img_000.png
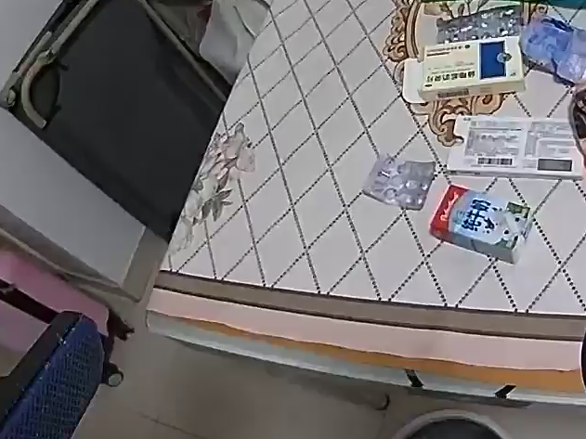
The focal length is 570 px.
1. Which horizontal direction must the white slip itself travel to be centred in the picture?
Left.
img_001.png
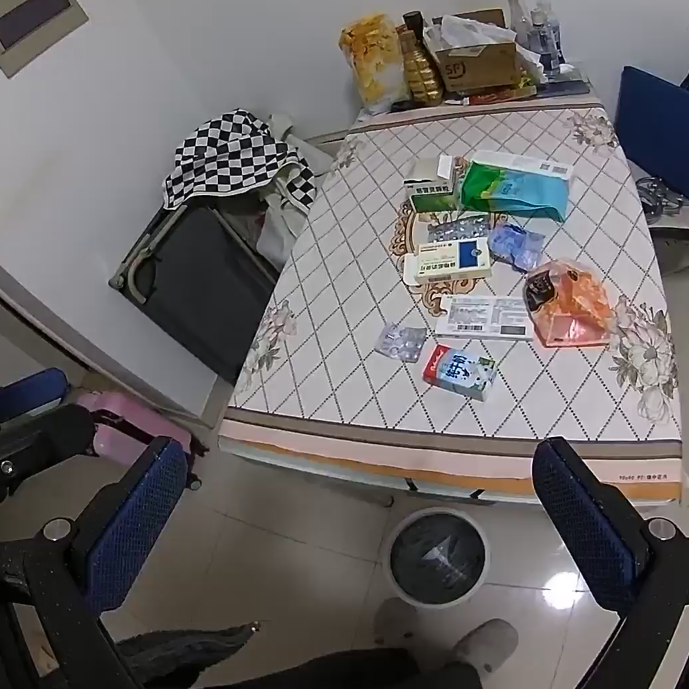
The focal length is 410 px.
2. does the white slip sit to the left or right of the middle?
Right.
